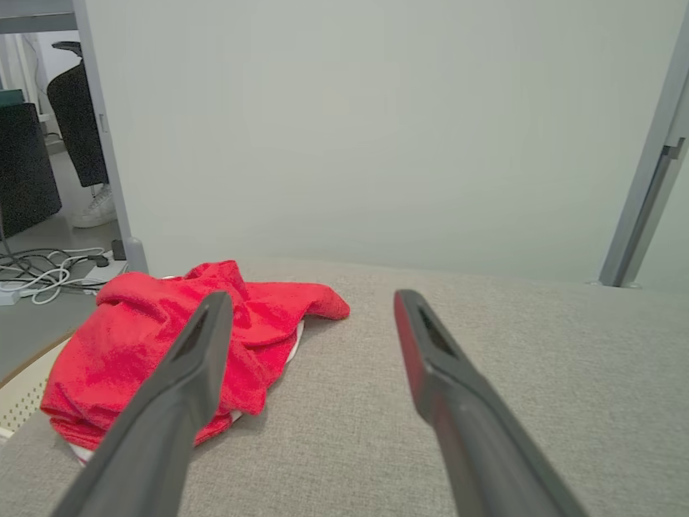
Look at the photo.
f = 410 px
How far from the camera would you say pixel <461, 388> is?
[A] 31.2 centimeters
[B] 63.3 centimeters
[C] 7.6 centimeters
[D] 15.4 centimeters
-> C
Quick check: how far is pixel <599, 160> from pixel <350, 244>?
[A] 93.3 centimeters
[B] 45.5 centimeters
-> B
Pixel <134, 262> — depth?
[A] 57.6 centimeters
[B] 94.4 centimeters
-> B
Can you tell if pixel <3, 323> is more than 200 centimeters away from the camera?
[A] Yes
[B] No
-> B
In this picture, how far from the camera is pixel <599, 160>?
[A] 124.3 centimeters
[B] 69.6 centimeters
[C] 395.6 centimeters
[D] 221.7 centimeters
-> B
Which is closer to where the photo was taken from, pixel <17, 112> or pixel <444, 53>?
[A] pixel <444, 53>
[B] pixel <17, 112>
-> A
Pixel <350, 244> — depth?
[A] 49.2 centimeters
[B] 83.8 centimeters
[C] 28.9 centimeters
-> B
